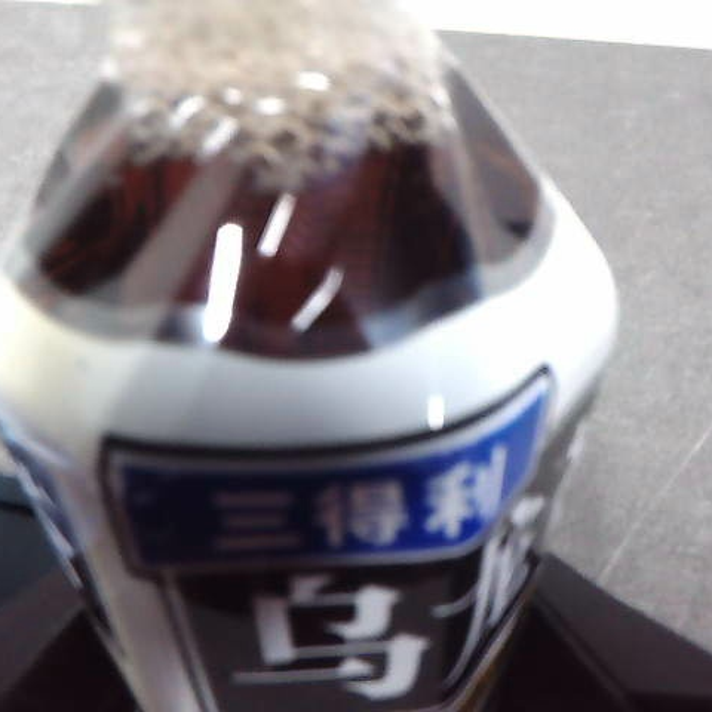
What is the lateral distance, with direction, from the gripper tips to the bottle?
left: 0.3 cm

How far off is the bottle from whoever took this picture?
6.1 cm

